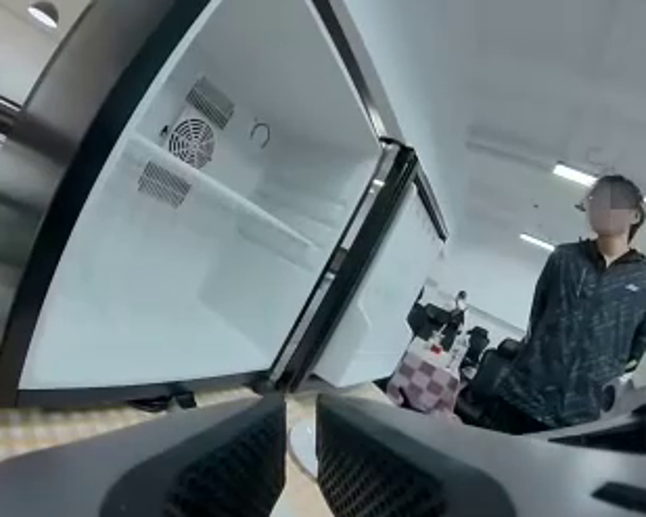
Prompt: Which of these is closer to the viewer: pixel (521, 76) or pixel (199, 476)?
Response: pixel (199, 476)

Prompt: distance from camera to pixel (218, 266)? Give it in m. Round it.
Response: 0.59

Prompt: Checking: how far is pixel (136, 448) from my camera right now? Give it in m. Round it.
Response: 0.07

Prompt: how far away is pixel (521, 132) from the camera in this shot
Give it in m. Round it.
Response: 3.49

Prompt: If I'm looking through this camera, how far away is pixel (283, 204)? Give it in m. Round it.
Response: 0.57

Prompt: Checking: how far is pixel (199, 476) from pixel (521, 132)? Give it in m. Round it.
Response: 4.57

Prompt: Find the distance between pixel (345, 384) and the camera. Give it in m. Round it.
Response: 0.55

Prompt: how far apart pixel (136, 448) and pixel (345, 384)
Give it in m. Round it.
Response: 0.52

